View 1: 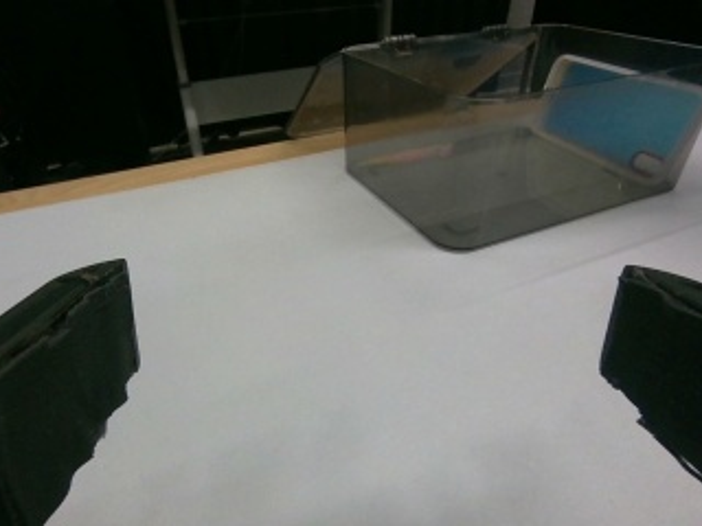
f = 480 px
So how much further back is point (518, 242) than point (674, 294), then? 24.6 cm
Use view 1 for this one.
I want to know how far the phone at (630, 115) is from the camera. 31.3 cm
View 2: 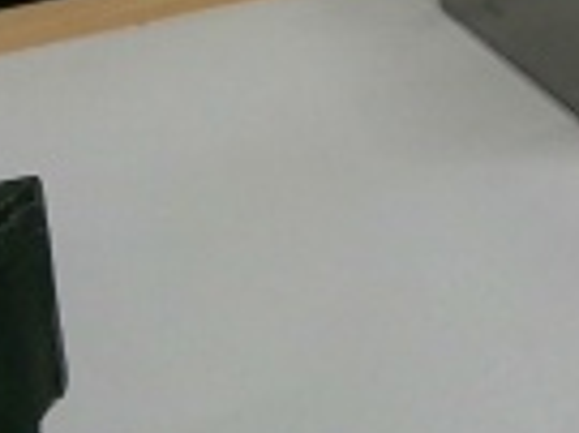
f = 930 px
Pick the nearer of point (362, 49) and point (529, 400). point (529, 400)
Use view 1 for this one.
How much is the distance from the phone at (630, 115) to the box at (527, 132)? 8.7 cm
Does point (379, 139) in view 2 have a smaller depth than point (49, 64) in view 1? yes
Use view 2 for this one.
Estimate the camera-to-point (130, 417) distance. 24.7 cm
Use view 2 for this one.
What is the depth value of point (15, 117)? 37.5 cm
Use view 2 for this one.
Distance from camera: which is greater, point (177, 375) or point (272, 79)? point (272, 79)
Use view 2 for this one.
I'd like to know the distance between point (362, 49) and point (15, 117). 14.0 cm
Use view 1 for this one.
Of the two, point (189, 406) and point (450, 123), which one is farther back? point (450, 123)
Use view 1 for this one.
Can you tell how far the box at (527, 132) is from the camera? 28.0 cm
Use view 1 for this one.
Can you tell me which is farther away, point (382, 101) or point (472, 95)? point (472, 95)
